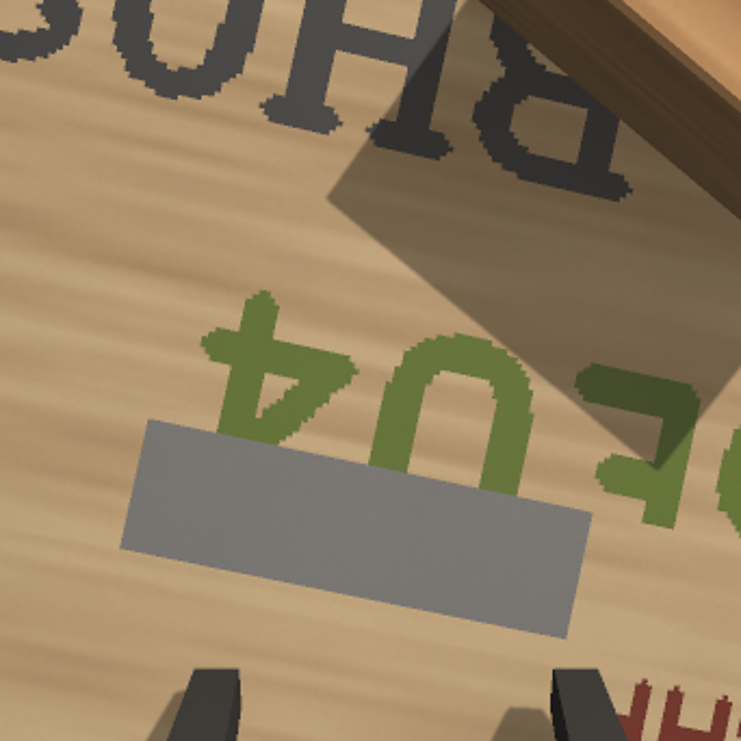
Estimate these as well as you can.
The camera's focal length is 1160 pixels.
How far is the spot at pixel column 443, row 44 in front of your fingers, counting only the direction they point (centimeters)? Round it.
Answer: 4 cm
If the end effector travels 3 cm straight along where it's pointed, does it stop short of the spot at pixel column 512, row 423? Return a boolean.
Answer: false
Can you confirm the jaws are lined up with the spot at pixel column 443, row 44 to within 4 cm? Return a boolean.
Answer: false
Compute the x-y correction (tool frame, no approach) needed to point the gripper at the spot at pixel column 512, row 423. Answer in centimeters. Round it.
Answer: 2 cm to the right, then 3 cm up
